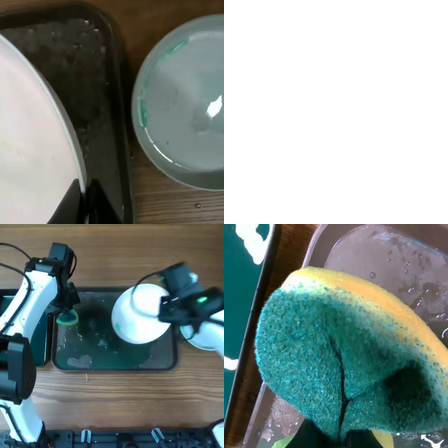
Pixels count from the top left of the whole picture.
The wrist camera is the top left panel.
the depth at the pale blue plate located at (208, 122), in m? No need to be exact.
0.26 m

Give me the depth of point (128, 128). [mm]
256 mm

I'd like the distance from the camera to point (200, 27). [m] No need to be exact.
0.24 m

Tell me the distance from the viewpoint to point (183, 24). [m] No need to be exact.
0.23 m

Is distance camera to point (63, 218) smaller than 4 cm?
Nope

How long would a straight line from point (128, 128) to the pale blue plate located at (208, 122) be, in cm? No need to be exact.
9 cm

